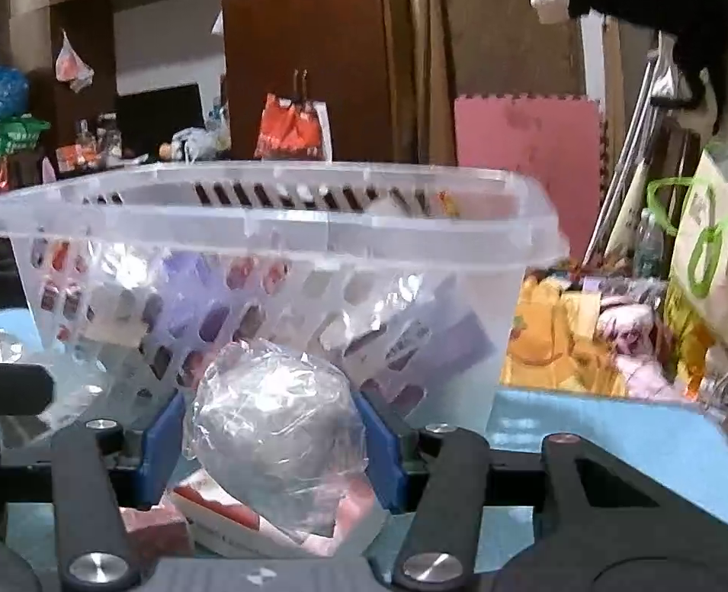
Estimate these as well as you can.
Q: Camera distance of the point at column 640, row 104?
1) 164cm
2) 341cm
A: 1
Q: Estimate depth: the point at column 578, row 2.
1) 101cm
2) 48cm
A: 1
Q: For this image, is the camera closer to the point at column 723, row 453 or not, when compared with the point at column 344, row 123?
1) No
2) Yes
A: 2
